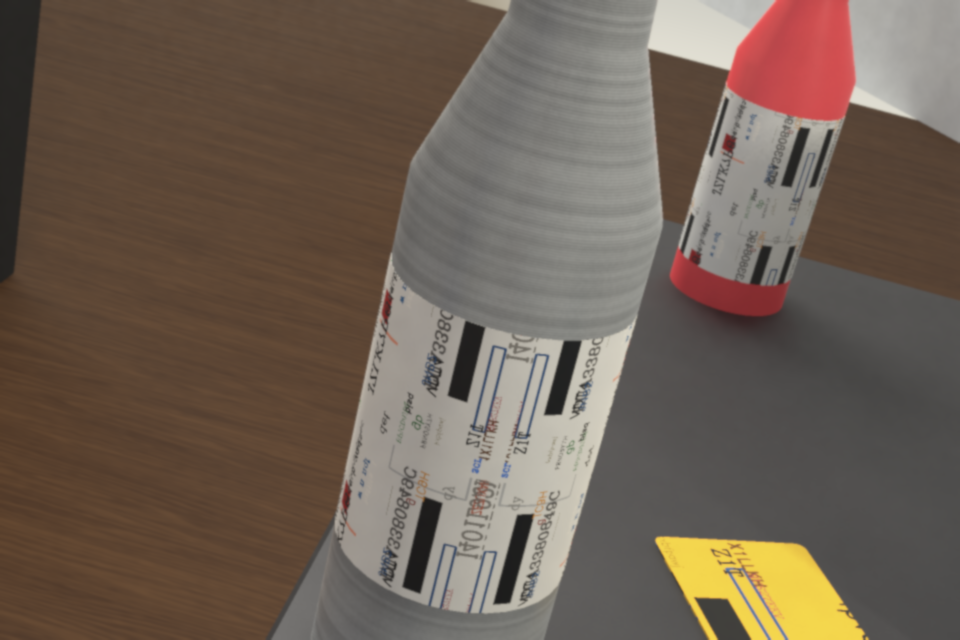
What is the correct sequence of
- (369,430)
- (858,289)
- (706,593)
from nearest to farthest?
1. (369,430)
2. (706,593)
3. (858,289)

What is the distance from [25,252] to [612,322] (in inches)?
97.41

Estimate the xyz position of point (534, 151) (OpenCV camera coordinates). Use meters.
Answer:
(0.012, -0.036, 0.337)

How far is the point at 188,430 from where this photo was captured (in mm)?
2289

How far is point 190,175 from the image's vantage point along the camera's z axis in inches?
124.54

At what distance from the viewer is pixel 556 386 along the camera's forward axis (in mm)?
356

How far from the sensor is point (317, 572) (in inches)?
17.73

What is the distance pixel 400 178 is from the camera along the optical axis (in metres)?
3.406

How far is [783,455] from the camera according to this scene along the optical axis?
579 mm

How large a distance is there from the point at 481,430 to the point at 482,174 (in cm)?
5.9

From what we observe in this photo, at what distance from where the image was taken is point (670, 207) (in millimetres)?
3617

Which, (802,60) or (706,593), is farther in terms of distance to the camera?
(802,60)

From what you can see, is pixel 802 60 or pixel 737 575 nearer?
pixel 737 575

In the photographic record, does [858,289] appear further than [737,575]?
Yes

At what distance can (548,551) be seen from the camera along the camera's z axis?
383mm

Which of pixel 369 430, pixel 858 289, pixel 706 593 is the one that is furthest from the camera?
pixel 858 289

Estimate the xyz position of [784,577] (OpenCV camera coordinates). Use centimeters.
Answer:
(9.7, 8.2, 50.1)

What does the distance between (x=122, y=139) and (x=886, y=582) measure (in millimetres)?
2916

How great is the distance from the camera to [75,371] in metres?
2.370

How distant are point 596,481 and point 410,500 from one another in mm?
171

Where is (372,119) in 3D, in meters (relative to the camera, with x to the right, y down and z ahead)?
(-0.253, -0.472, 3.719)

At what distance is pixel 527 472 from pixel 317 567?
11.1 centimetres

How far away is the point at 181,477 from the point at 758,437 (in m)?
1.678
